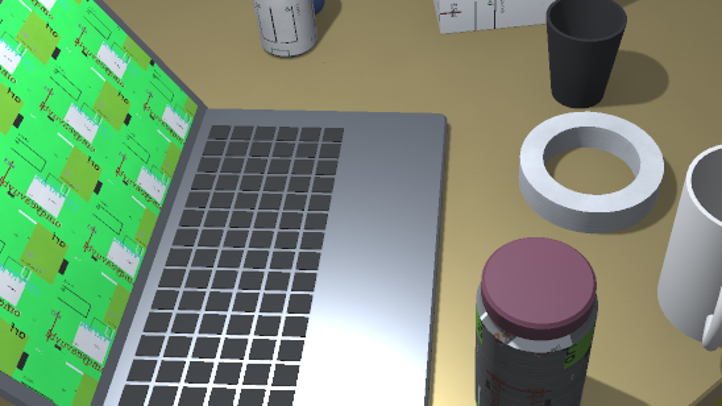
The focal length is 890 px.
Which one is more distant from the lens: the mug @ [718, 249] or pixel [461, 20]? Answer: pixel [461, 20]
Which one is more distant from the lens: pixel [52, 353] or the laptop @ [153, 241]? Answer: the laptop @ [153, 241]
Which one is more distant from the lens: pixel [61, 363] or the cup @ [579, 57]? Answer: the cup @ [579, 57]
